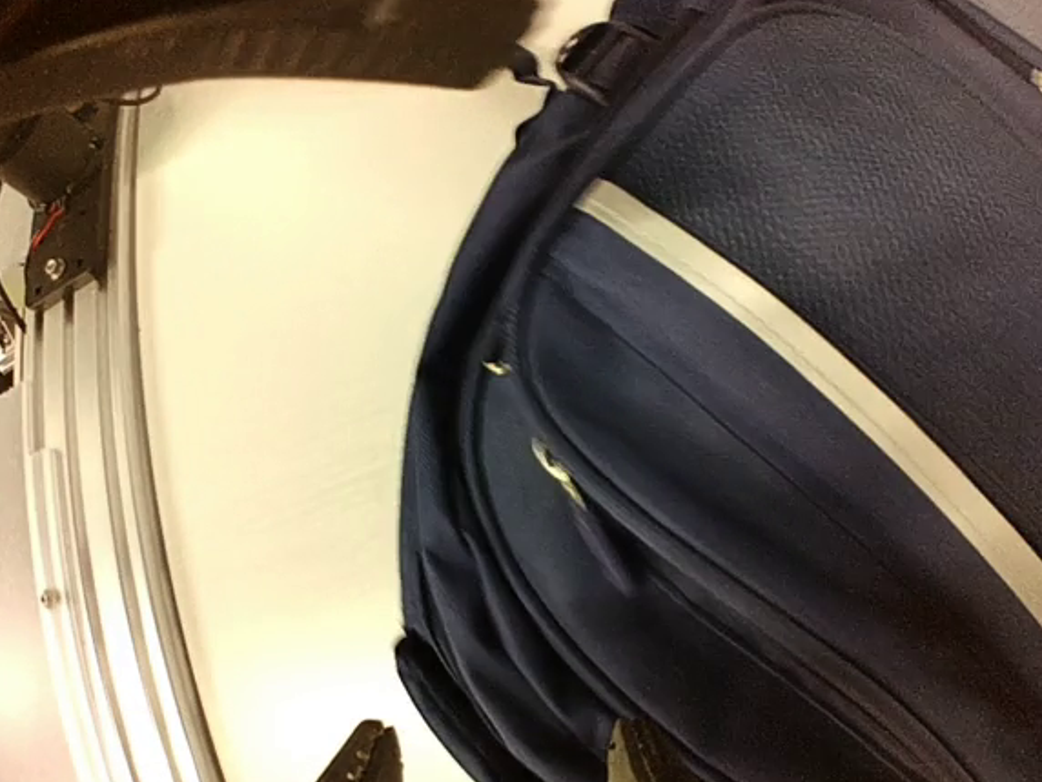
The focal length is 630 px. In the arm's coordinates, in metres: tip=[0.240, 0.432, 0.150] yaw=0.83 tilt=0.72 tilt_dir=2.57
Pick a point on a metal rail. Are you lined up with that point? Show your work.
Metal rail: pixel (90, 447)
Going straight down, the gripper lands at: (555, 682)
Error right in the picture: about -0.254 m
Error up in the picture: about 0.089 m
Picture right, in the arm's axes = (cos(yaw), sin(yaw)) = (cos(0.83), sin(0.83)) = (0.675, 0.738)
Picture up, in the arm's axes = (-sin(yaw), cos(yaw)) = (-0.738, 0.675)
Move = error right * picture right + error up * picture up = -0.254 * (0.675, 0.738) + 0.089 * (-0.738, 0.675) = (-0.237, -0.127) m
New position = tip + move = (0.240, 0.432) + (-0.237, -0.127) = (0.003, 0.305) m
Distance to move = sqrt((-0.237)^2 + (-0.127)^2) = 0.269 m
Lined up (within 0.02 m)? 0.269 >= 0.02, so no
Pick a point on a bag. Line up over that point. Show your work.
Bag: pixel (762, 447)
Going straight down, the gripper lands at: (555, 682)
Error right in the picture: about 0.047 m
Error up in the picture: about 0.052 m
Picture right, in the arm's axes = (cos(yaw), sin(yaw)) = (cos(0.83), sin(0.83)) = (0.675, 0.738)
Picture up, in the arm's axes = (-sin(yaw), cos(yaw)) = (-0.738, 0.675)
Move = error right * picture right + error up * picture up = 0.047 * (0.675, 0.738) + 0.052 * (-0.738, 0.675) = (-0.007, 0.070) m
New position = tip + move = (0.240, 0.432) + (-0.007, 0.070) = (0.233, 0.502) m
Distance to move = sqrt((-0.007)^2 + 0.070^2) = 0.070 m
Lined up before moving (within 0.02 m)? 0.070 >= 0.02, so no
